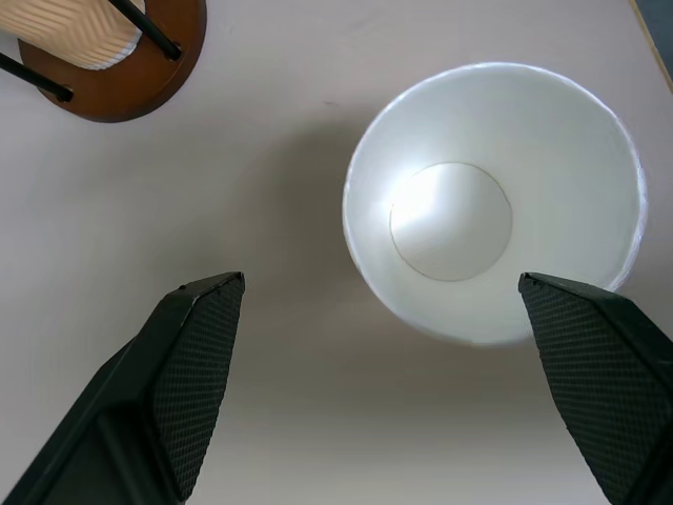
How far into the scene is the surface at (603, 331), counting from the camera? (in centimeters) 7.2 centimeters
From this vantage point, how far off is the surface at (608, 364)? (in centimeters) 7.0 centimeters
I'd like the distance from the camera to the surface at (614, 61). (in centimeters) 18.6 centimeters
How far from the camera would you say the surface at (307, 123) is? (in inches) 8.2 inches
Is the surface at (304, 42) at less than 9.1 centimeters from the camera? no
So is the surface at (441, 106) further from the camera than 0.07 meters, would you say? yes
